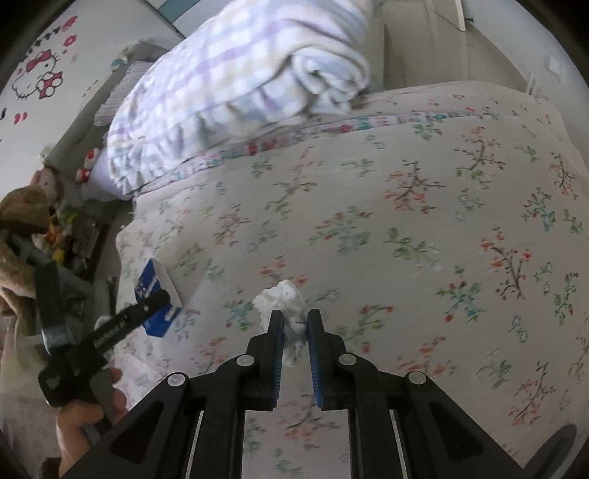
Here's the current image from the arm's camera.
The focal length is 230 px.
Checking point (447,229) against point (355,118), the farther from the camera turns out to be point (355,118).
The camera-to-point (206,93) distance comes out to 19.9 cm.
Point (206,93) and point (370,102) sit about 19.7 cm from each other.
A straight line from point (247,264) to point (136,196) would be 36.9 cm long.
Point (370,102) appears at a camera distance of 21.8 cm.
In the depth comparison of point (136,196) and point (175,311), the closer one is point (175,311).
